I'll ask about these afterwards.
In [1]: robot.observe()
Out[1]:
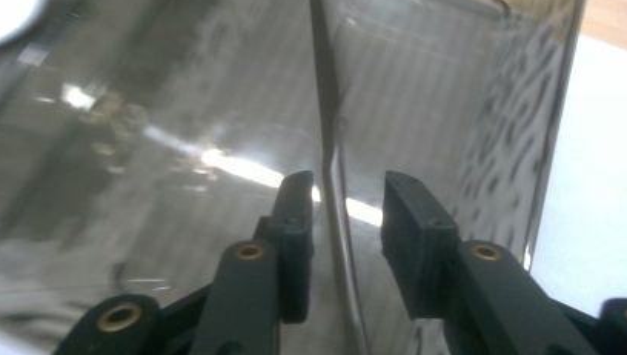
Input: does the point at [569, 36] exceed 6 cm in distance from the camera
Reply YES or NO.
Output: YES
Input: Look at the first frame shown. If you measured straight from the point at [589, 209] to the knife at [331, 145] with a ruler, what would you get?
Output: Somewhere around 15.5 cm.
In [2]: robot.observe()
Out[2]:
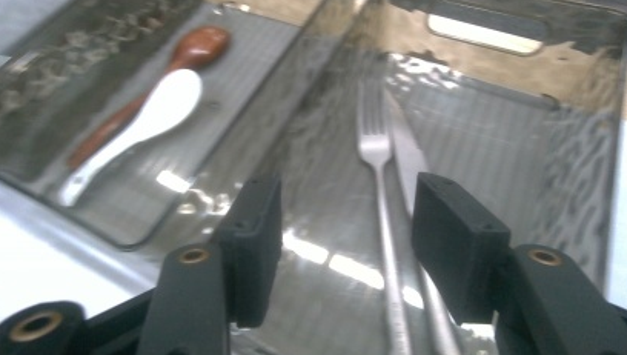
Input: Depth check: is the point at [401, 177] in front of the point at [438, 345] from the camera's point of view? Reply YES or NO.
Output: NO
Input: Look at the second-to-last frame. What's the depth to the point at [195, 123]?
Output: I'd say 19.2 cm.
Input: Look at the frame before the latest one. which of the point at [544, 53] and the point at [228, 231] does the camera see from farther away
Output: The more distant is the point at [228, 231].
